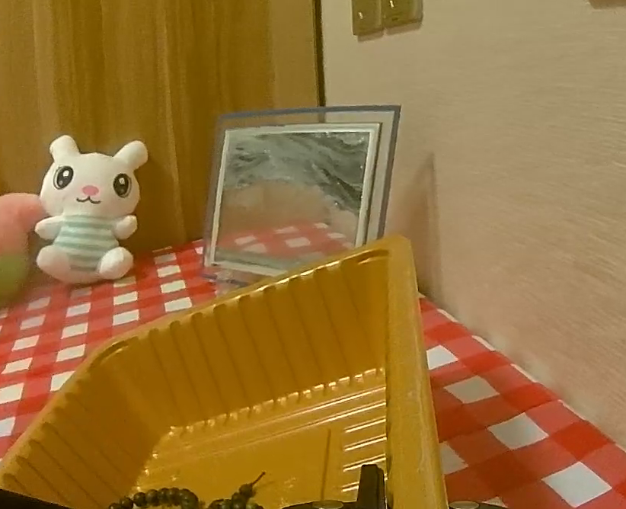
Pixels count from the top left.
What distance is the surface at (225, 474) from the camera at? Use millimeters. about 246 millimeters
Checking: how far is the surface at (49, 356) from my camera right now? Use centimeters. about 46.8 centimeters
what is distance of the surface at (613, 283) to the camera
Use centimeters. about 27.8 centimeters
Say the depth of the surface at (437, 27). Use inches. about 16.9 inches
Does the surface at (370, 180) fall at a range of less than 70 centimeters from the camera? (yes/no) yes
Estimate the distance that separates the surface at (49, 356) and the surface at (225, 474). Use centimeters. about 29.7 centimeters
